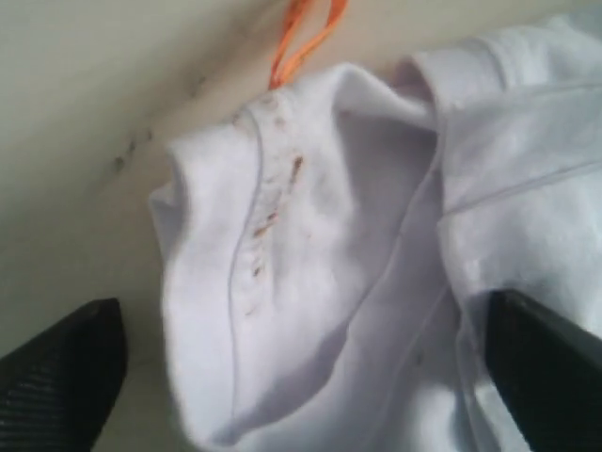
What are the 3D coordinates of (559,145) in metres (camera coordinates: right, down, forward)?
(0.065, -0.015, 0.118)

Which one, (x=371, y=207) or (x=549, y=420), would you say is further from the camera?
(x=371, y=207)

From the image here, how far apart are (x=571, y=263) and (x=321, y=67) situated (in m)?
0.083

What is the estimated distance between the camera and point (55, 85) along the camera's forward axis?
4.99 inches

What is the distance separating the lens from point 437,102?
11.7 cm

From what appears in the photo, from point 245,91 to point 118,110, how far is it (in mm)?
35

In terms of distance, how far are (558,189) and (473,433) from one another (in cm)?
6.4

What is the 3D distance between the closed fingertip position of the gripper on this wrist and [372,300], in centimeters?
1.9

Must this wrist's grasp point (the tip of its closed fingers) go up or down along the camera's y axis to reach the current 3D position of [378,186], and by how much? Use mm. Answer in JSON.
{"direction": "up", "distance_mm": 37}

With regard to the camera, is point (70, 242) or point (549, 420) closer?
point (549, 420)

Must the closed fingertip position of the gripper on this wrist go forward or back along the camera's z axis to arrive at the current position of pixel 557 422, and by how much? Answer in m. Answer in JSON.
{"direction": "back", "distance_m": 0.026}

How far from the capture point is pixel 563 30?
0.130 meters

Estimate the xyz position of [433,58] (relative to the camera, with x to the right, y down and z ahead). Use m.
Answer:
(0.035, -0.038, 0.121)

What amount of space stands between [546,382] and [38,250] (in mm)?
126

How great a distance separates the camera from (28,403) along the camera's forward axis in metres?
0.083

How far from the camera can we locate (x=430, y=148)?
4.93 inches

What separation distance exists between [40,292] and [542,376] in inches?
4.85

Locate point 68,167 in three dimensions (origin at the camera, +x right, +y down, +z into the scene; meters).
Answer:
(-0.063, -0.010, 0.126)

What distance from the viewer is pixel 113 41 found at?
0.129 metres

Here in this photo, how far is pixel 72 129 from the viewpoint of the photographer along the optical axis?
0.416 ft

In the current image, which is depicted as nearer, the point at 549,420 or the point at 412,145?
the point at 549,420

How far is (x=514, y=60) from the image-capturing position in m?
0.119

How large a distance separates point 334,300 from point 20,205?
3.43 inches

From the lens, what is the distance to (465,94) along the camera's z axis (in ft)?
0.382

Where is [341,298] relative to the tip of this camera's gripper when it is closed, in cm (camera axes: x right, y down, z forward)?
(0.9, -0.8, 0.1)
